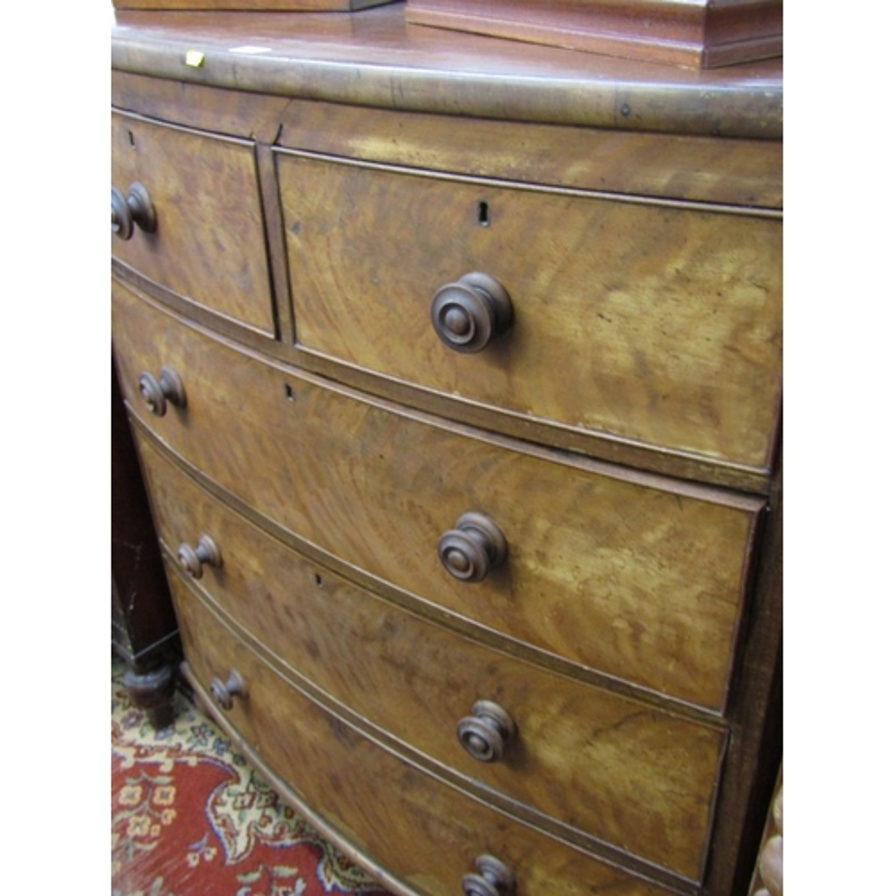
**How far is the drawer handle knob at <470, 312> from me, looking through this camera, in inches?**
41.1 in

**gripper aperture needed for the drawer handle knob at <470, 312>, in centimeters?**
5.2 cm

